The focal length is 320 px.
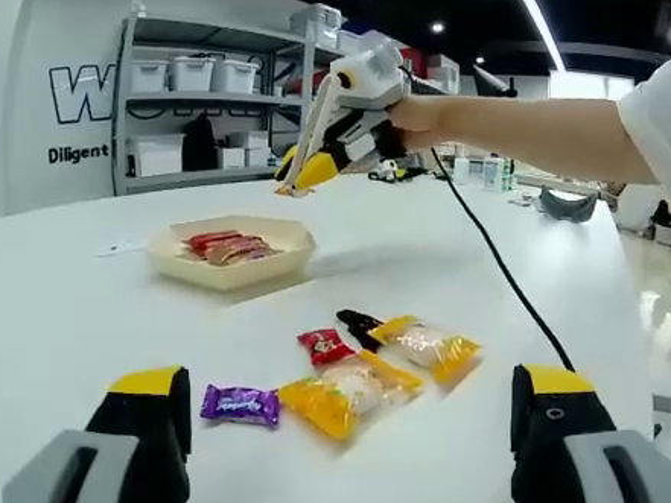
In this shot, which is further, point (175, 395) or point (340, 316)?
point (340, 316)

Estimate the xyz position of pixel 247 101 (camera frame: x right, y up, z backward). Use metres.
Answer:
(-0.653, 1.081, -2.084)

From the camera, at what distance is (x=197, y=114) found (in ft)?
7.92

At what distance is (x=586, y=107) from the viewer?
24.1 centimetres

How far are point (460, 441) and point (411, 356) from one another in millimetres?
74

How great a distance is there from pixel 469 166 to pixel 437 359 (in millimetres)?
1341

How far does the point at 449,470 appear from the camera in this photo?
0.405ft

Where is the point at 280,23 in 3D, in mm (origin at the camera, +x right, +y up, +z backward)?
(-576, 2255, -2574)

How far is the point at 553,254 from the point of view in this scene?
0.43m

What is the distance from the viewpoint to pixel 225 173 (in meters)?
2.32

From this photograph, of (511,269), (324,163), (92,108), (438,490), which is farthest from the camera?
(92,108)

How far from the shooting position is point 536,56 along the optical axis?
12.094 feet

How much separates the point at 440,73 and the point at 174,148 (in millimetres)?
3989

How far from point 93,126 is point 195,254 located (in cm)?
239.4

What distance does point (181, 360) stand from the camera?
0.20 metres

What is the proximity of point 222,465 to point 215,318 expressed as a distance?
5.82 inches

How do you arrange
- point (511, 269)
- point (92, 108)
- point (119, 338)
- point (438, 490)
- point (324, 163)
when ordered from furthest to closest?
point (92, 108), point (511, 269), point (324, 163), point (119, 338), point (438, 490)

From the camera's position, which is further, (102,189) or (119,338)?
(102,189)

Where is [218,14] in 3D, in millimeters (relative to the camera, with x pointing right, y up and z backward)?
(-1086, 2093, -2148)

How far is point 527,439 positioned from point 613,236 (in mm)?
789

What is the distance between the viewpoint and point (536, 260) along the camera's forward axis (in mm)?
408

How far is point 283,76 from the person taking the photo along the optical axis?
2798mm

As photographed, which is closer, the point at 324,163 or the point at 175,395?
the point at 175,395
